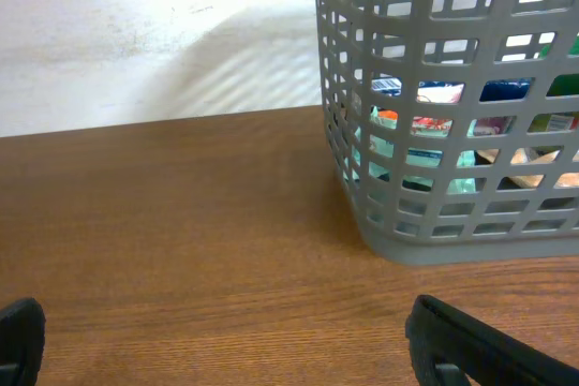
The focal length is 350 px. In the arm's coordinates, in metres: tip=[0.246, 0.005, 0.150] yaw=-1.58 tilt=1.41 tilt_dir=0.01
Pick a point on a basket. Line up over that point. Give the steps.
Basket: at (463, 202)
Spot straight below the gripper: below the picture
Offset right in the picture ≈ 0.162 m
Offset up in the picture ≈ 0.151 m
Picture right, in the arm's axes = (cos(yaw), sin(yaw)) = (cos(-1.58), sin(-1.58)) = (-0.009, -1.000)
Picture up, in the arm's axes = (-sin(yaw), cos(yaw)) = (1.000, -0.009)
Move = offset right × picture right + offset up × picture up = 0.162 × (-0.009, -1.000) + 0.151 × (1.000, -0.009) = (0.150, -0.163) m
New position = tip + move = (0.246, 0.005) + (0.150, -0.163) = (0.396, -0.158) m
Length of the move = √(0.150² + (-0.163)²) = 0.222 m
Lined up before the move (within 0.02 m)? 0.222 ≥ 0.02, so no
